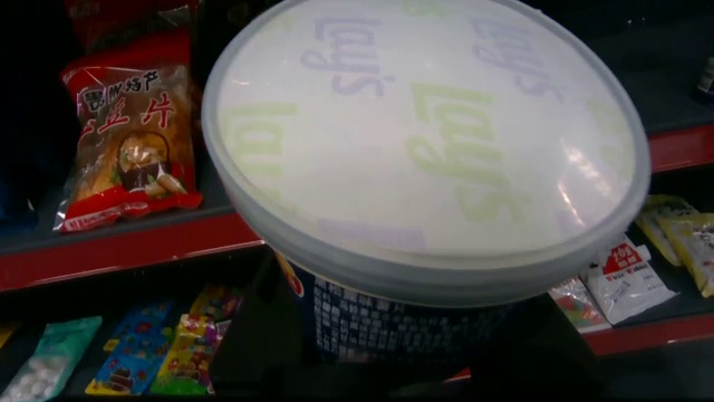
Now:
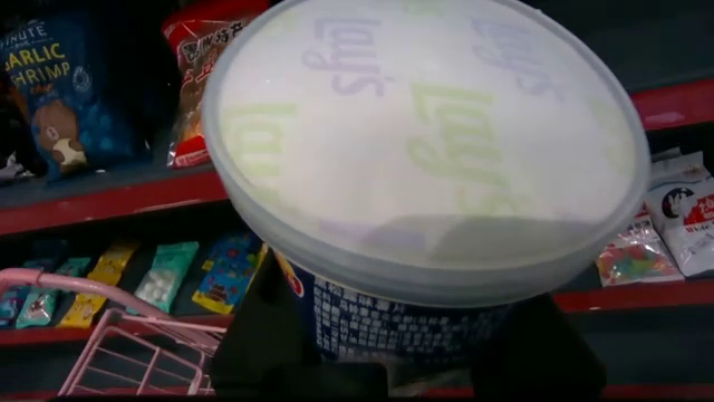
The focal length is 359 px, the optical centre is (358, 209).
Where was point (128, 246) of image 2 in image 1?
[5, 328]
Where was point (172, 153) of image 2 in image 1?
[61, 215]
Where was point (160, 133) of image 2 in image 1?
[51, 191]
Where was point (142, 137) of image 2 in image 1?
[25, 197]
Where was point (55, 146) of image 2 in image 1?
out of view
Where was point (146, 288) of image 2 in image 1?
[23, 382]
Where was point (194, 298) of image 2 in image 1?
[88, 390]
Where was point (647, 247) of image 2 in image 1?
[576, 297]
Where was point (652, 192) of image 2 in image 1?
hidden
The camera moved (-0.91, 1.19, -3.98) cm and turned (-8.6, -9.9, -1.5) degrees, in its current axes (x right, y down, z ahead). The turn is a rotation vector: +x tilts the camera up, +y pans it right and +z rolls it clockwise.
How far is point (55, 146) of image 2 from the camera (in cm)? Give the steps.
In image 1: out of view, so can't triangulate
Depth ≈ 55.7 cm
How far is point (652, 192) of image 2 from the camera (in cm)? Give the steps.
In image 1: hidden, so can't triangulate
Depth ≈ 67.2 cm
